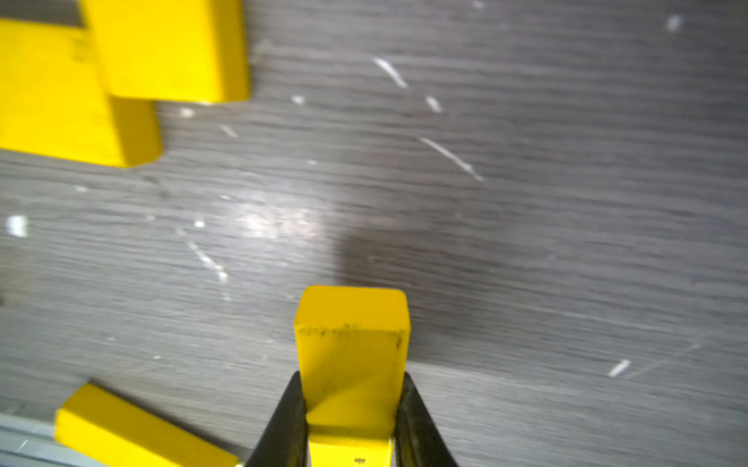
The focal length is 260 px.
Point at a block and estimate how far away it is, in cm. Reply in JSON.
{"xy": [60, 117], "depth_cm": 6.8}
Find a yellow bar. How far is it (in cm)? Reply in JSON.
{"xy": [170, 46], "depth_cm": 5.8}
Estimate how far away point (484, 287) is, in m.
0.086
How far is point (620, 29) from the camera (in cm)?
5.6
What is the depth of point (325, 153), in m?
0.075
